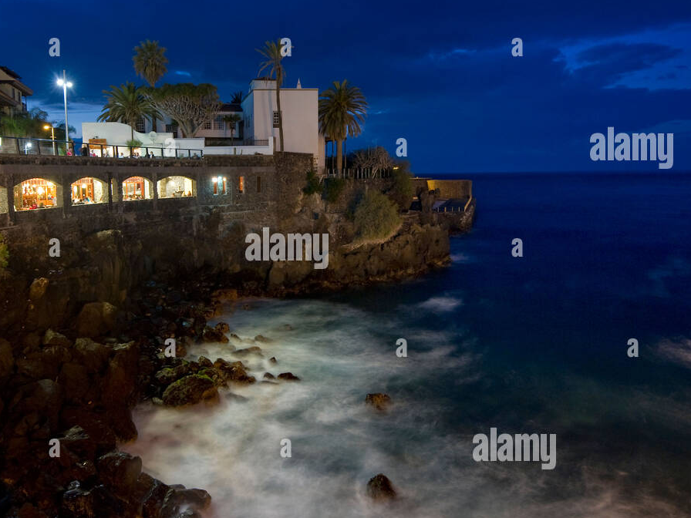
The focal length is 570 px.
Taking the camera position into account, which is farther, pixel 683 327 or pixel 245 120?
pixel 245 120

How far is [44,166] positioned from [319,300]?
18920 mm

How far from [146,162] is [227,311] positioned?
1297 cm

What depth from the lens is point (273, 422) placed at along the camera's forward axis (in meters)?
20.2

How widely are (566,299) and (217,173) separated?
27640 mm

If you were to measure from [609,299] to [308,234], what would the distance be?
2268 cm

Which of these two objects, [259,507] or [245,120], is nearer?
[259,507]

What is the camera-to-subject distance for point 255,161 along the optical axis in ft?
150

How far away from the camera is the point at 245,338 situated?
93.8ft

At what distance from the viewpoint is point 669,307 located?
4031cm

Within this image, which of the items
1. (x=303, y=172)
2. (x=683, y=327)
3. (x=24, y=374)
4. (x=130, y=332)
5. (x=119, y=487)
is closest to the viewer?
(x=119, y=487)

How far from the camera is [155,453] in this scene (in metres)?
17.1

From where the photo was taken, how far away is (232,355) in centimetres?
2548

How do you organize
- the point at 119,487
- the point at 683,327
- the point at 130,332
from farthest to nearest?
the point at 683,327, the point at 130,332, the point at 119,487

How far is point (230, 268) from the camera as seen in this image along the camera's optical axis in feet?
135

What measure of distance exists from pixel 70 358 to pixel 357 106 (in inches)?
1632

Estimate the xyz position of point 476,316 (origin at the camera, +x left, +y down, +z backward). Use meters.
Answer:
(-8.31, 3.71, -37.10)

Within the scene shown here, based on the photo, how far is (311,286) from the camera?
40636mm

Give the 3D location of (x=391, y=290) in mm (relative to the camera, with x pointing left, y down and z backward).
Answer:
(-3294, 2382, -42169)

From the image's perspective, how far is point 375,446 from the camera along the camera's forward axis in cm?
1930

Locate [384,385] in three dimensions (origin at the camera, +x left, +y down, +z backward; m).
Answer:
(-1.65, 5.51, -24.61)

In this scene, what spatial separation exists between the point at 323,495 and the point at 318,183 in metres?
35.4

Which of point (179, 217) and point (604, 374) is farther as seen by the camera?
point (179, 217)
